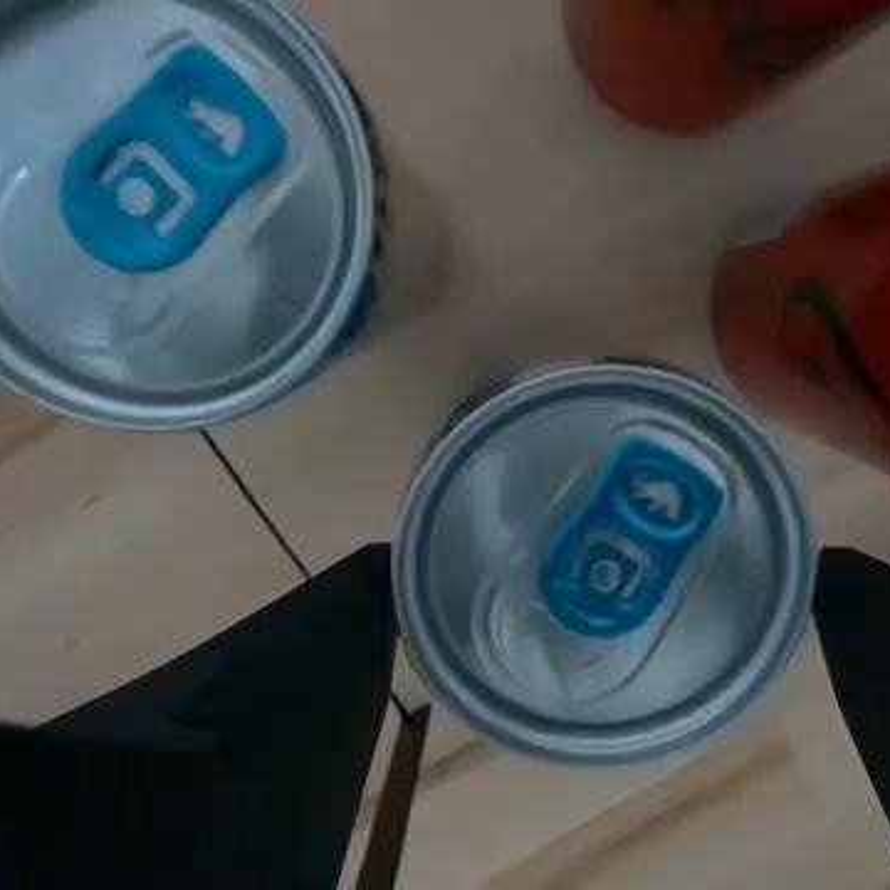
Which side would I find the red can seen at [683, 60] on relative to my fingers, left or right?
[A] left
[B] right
B
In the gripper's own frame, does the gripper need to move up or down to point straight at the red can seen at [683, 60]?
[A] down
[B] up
B
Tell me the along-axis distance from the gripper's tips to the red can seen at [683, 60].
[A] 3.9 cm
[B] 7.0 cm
B
